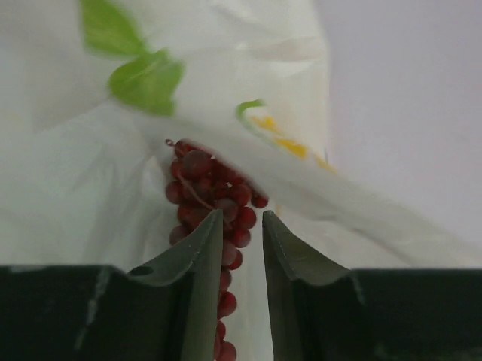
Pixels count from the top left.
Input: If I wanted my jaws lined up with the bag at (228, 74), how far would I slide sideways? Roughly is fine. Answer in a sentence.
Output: The side-to-side move that centers the gripper on the bag at (228, 74) is 17 mm left.
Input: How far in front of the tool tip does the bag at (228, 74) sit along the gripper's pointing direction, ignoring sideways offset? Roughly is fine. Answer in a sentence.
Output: The forward offset of the bag at (228, 74) from the gripper's fingertips along the gripper's pointing direction is 220 mm.
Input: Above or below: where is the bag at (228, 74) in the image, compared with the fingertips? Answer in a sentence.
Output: In the image, the bag at (228, 74) is above the fingertips.
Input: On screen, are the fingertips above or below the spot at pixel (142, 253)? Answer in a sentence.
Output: The fingertips appear above the spot at pixel (142, 253) in the frame.
